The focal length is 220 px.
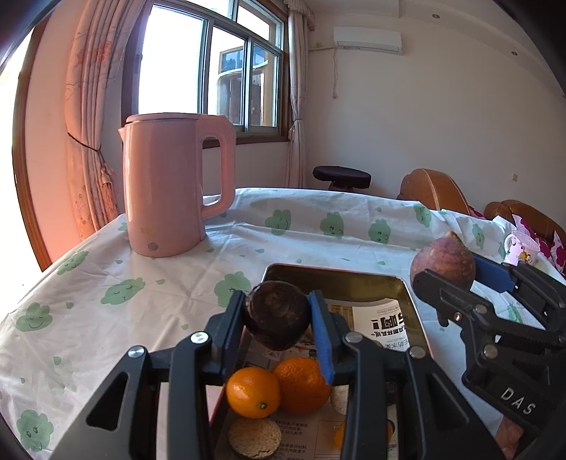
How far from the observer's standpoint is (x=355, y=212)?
383mm

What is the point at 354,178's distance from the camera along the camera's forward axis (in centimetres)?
186.7

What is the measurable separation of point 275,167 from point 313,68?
138.1cm

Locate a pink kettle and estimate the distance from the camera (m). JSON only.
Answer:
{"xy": [170, 184], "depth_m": 0.273}

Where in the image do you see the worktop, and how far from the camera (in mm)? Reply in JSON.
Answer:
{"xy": [106, 276], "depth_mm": 238}

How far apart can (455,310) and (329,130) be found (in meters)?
2.567

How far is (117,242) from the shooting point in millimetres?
300

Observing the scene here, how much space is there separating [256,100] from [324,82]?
946 millimetres

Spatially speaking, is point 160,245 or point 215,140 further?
point 215,140

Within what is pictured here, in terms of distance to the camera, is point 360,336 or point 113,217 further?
point 113,217

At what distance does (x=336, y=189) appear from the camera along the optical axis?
6.668 ft

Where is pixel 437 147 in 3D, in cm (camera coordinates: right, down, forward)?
(177.7, -105.4, 173.4)

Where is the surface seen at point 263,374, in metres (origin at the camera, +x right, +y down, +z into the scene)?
(-0.008, 0.078, 0.110)

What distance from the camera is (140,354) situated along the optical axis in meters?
0.060

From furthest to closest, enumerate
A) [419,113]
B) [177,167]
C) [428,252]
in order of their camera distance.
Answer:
[419,113], [177,167], [428,252]

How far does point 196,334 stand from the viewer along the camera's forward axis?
7.8 cm

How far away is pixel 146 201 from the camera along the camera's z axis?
26.8cm

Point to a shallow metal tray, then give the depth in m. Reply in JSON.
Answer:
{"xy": [340, 274], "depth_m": 0.217}

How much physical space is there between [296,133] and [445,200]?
1624 mm

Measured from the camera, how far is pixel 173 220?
0.294 metres
